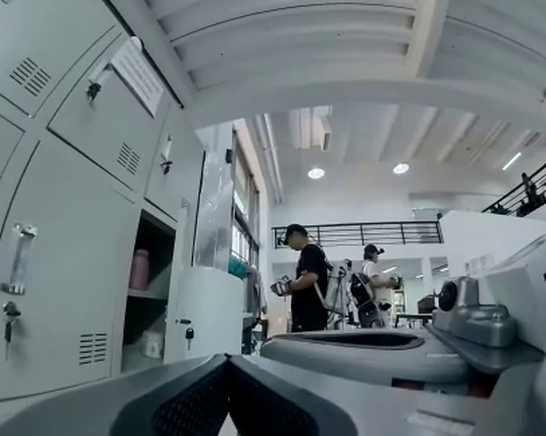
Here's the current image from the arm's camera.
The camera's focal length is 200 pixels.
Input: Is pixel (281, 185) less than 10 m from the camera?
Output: yes
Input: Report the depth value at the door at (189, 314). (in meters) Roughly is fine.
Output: 0.6
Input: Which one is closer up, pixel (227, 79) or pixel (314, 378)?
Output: pixel (314, 378)
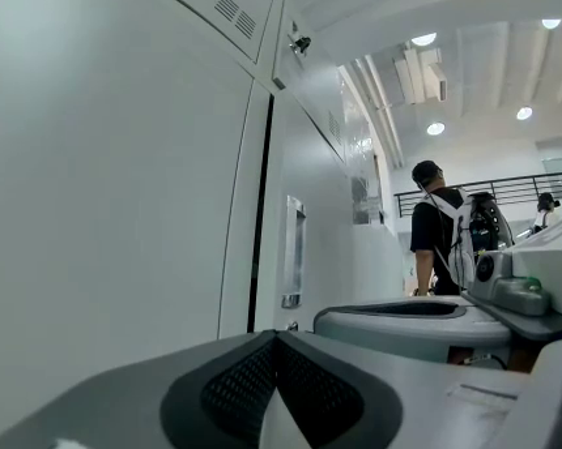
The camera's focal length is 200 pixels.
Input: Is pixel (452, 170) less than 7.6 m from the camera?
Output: yes
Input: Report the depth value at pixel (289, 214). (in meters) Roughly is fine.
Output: 0.2
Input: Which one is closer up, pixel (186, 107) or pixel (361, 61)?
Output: pixel (186, 107)
